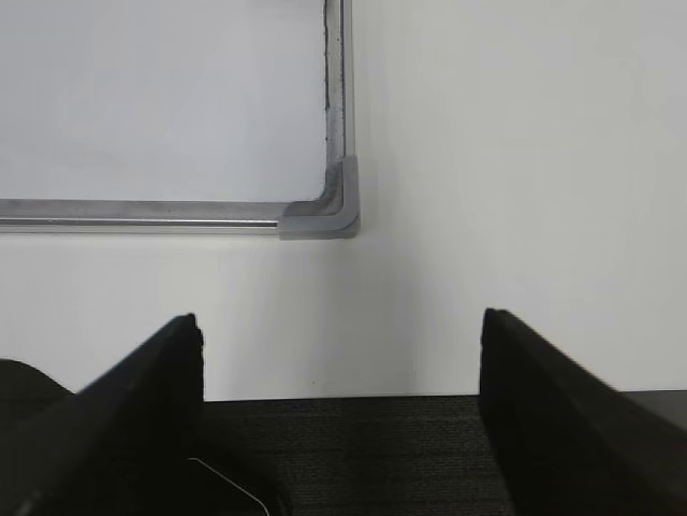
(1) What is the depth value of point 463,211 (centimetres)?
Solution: 31.0 cm
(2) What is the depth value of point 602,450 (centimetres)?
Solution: 7.2 cm
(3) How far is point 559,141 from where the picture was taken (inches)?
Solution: 12.9 in
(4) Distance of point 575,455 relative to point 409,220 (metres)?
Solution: 0.231 m
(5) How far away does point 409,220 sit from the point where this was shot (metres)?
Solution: 0.306 m
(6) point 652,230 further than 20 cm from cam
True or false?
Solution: true
